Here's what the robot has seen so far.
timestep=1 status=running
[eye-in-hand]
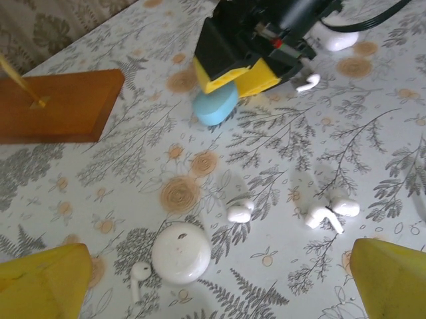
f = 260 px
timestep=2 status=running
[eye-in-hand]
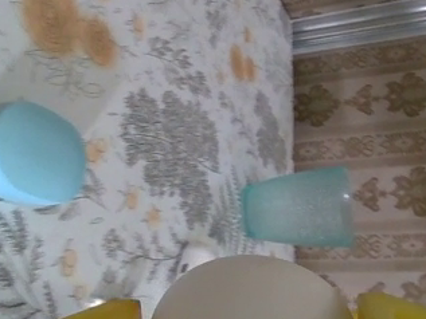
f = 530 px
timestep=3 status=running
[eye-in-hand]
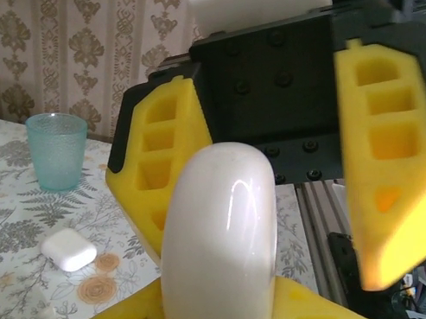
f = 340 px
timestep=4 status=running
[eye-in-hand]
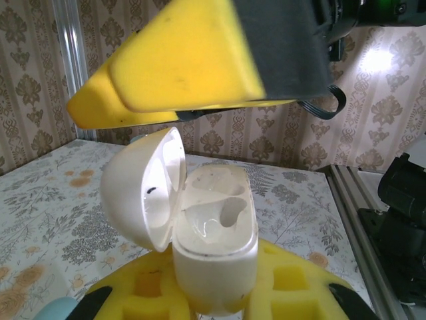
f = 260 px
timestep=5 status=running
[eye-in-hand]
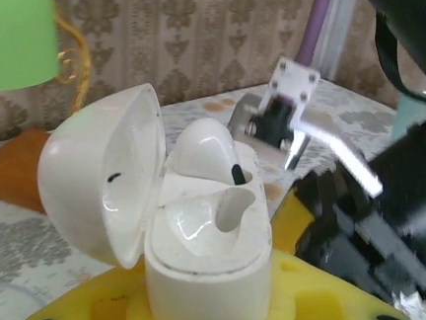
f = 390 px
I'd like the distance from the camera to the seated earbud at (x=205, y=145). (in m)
0.077 meters.

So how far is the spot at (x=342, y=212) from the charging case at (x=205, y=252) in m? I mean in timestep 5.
~0.133 meters

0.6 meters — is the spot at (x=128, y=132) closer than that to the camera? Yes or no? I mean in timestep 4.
no

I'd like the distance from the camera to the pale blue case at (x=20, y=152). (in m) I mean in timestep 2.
Roughly 0.215 meters.

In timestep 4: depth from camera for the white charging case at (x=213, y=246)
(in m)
Roughly 0.055 meters.

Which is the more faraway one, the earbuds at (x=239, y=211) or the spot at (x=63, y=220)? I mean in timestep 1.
The spot at (x=63, y=220) is further.

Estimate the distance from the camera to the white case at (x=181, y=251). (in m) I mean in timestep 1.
Close to 0.207 meters.

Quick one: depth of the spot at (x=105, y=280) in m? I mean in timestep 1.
Estimated at 0.225 meters.

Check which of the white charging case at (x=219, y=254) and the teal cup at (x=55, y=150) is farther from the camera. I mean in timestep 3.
It's the teal cup.

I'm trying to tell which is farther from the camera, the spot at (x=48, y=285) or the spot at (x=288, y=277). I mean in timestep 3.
Probably the spot at (x=288, y=277).

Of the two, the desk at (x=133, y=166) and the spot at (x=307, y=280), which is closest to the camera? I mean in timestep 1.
The spot at (x=307, y=280) is closest.

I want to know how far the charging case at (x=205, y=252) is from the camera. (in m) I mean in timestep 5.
About 0.061 meters from the camera.

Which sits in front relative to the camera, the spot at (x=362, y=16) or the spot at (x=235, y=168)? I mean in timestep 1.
Pretty sure it's the spot at (x=235, y=168).

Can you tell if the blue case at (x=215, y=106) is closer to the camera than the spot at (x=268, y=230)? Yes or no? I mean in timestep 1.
no

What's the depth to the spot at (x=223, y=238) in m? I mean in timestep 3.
Approximately 0.057 meters.

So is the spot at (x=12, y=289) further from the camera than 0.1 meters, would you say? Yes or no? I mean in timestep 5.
yes

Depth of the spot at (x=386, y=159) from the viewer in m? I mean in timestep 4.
Depth: 0.661 meters.

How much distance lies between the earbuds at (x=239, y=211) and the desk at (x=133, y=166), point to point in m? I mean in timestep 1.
Approximately 0.135 meters.

